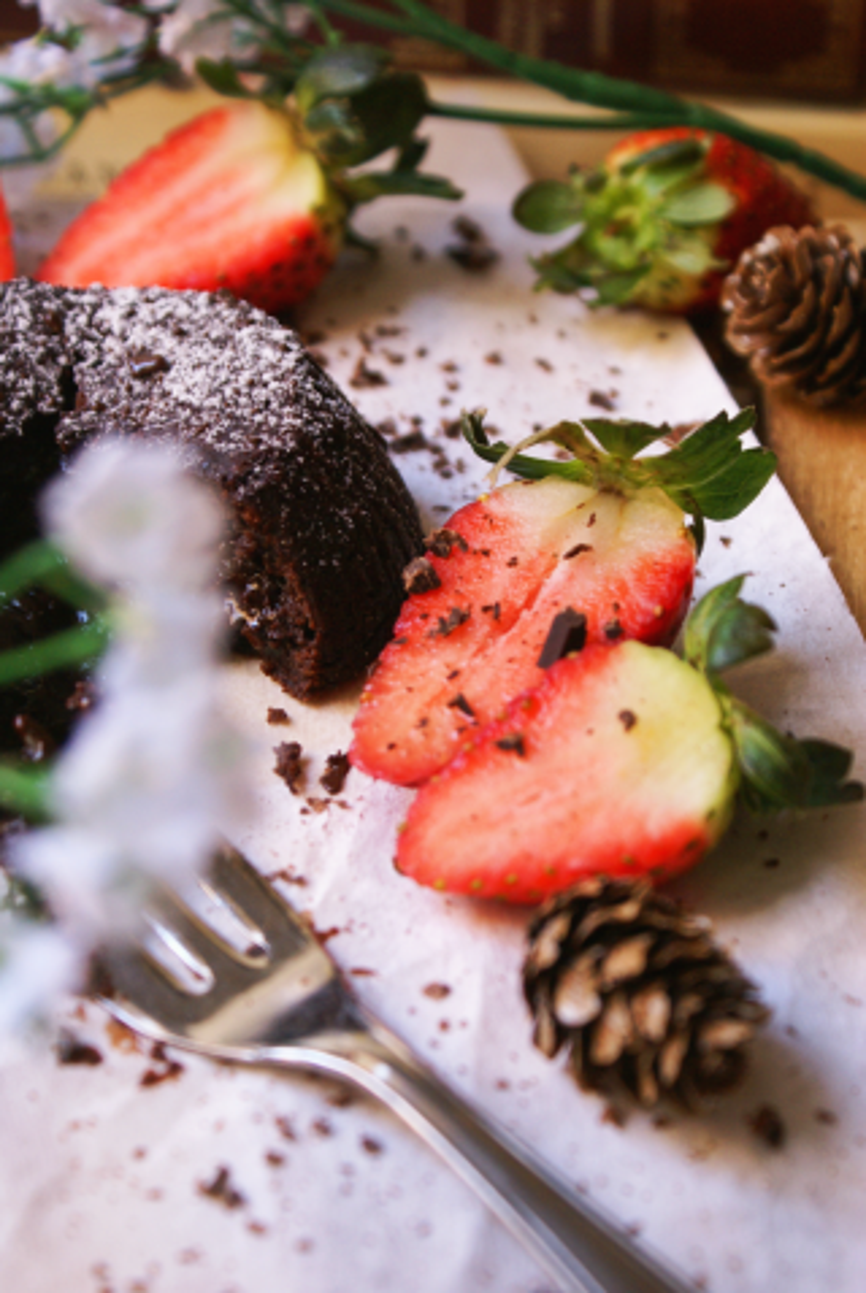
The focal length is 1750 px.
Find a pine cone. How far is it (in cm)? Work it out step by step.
Position in the image: (637, 994)
Edge pixels: (542, 910), (737, 1080)
Size in the image = √((737 - 542)² + (1080 - 910)²) = 259 px
Real size ≈ 2.4 cm
Distance from the camera = focal length · real size / size in the image = 1750 · 2.4 / 259 = 16.2 cm
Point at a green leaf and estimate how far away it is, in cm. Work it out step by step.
Position in the image: (396, 185)
Edge pixels: (339, 185), (461, 190)
Size in the image = √((461 - 339)² + (190 - 185)²) = 122 px
Real size ≈ 1.8 cm
Distance from the camera = focal length · real size / size in the image = 1750 · 1.8 / 122 = 25.8 cm
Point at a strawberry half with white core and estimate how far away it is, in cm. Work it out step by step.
Position in the image: (548, 574)
Edge pixels: (353, 747), (748, 412)
Size in the image = √((748 - 353)² + (747 - 412)²) = 518 px
Real size ≈ 5.5 cm
Distance from the camera = focal length · real size / size in the image = 1750 · 5.5 / 518 = 18.6 cm
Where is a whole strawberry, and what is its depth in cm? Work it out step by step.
Position in the image: (658, 220)
Edge pixels: (534, 263), (799, 190)
Size in the image = √((799 - 534)² + (263 - 190)²) = 275 px
Real size ≈ 3.9 cm
Distance from the camera = focal length · real size / size in the image = 1750 · 3.9 / 275 = 24.8 cm
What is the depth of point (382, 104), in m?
0.26
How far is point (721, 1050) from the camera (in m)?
0.16
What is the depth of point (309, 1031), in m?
0.17
